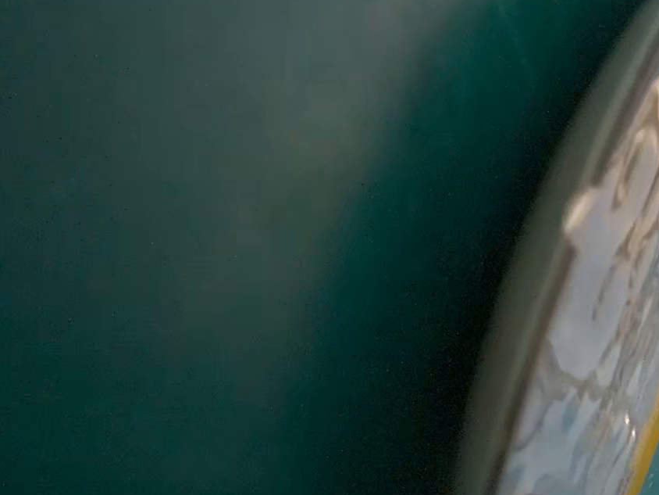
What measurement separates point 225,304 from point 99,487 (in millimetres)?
17

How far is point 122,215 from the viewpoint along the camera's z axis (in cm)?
4.7

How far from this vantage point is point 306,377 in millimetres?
66

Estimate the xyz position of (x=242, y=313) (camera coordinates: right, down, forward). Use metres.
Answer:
(-0.008, 0.006, 0.057)

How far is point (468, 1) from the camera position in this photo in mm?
63

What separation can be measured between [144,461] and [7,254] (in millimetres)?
22

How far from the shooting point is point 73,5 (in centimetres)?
4.1

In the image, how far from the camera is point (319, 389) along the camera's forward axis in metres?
0.069

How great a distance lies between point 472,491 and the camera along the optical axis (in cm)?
6.9

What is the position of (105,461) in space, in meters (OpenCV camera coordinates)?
(-0.018, 0.017, 0.053)

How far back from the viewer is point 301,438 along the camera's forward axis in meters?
0.069

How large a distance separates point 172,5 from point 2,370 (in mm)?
27

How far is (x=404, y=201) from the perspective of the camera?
0.226 ft

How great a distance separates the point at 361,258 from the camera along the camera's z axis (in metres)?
0.066

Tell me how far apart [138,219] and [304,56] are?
0.020m

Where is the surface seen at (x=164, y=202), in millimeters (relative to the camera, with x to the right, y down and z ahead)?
(-13, -4, 49)
